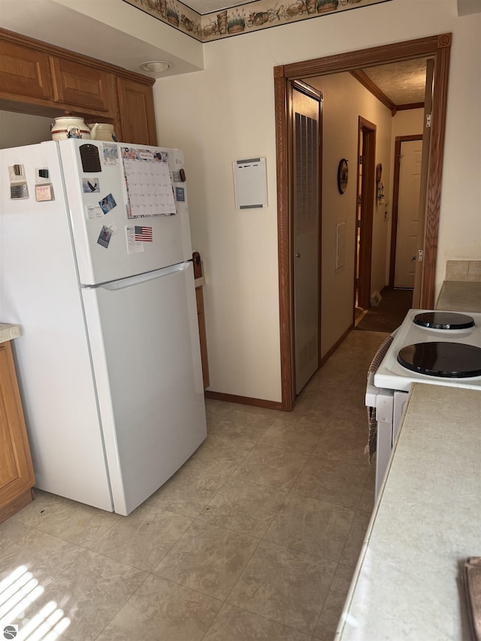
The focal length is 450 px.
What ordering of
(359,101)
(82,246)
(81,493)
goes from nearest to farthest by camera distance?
(82,246) → (81,493) → (359,101)

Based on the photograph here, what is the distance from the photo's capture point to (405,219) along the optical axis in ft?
21.2

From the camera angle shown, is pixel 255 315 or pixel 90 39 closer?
pixel 90 39

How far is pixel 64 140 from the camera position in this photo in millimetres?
1732

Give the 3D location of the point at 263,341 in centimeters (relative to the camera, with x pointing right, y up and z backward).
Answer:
(16, -14, -304)

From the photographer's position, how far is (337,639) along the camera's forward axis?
54 cm

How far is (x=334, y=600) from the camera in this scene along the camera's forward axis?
1.64m

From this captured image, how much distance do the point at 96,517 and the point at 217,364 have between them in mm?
1370

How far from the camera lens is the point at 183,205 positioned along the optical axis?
2363mm

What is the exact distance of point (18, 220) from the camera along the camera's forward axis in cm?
192

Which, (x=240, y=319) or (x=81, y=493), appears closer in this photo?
(x=81, y=493)

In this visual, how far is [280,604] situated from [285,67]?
2624mm

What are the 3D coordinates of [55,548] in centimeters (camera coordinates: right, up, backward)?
(-81, -100, -196)

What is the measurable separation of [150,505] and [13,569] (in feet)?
2.06

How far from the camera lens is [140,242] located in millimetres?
2061

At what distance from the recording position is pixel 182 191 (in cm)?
234

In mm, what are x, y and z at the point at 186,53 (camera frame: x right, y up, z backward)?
(-305, 1515, -2543)

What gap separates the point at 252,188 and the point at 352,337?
7.46 ft

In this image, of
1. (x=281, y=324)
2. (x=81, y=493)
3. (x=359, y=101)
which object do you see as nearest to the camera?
(x=81, y=493)

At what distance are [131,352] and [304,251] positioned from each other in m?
1.62

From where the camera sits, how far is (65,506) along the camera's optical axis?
224 cm

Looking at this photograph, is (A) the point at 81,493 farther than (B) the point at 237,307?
No

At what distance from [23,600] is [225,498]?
3.09 feet
